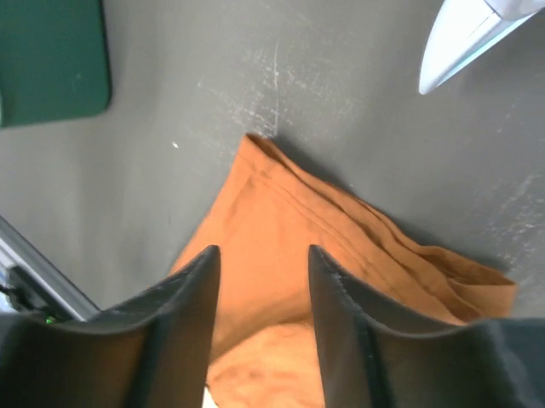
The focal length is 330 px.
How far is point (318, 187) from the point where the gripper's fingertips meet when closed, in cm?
6.1

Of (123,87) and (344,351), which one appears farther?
(123,87)

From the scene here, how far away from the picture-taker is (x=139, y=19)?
0.23m

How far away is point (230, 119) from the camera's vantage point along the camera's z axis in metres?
0.22

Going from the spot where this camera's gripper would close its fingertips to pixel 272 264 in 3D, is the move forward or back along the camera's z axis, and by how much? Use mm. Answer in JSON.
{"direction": "forward", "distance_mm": 71}

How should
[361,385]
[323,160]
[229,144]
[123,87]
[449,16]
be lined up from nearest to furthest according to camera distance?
1. [361,385]
2. [449,16]
3. [323,160]
4. [229,144]
5. [123,87]

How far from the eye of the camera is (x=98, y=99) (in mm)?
249

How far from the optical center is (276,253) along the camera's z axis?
8.52 inches

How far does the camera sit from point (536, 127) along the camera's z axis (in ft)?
0.47

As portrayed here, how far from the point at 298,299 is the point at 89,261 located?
0.24m

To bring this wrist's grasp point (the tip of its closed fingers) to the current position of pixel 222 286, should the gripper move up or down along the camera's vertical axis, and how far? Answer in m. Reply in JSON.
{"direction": "down", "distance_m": 0.038}

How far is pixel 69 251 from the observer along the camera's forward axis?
356 mm

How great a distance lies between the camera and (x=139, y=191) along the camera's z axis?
27.6 cm

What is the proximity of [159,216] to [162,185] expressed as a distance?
0.090 ft

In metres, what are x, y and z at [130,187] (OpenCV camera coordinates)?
(-0.119, -0.016, 0.280)

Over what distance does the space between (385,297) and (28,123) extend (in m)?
0.24

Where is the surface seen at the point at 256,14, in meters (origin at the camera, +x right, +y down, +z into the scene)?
(-0.009, -0.109, 0.187)

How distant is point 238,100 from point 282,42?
0.145 ft

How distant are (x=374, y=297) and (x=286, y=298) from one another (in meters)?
0.14

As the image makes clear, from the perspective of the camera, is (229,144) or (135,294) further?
(135,294)

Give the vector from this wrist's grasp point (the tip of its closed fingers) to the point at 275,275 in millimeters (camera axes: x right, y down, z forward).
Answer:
(6, 26, 73)

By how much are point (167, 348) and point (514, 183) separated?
0.543 feet

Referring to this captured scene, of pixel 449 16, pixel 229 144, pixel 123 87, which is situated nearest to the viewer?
pixel 449 16

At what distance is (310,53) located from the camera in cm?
18.0

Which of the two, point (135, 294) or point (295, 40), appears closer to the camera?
point (295, 40)

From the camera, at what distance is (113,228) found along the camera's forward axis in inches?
12.08

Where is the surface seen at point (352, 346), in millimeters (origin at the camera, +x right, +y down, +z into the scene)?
(15, 27, 64)
